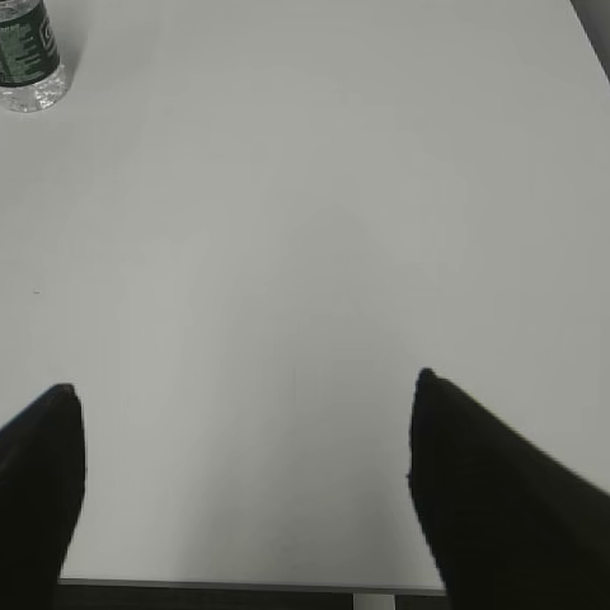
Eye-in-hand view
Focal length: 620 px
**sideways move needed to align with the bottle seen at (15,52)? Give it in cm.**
It's 15.7 cm to the left.

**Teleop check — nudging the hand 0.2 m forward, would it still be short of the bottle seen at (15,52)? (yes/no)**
Yes

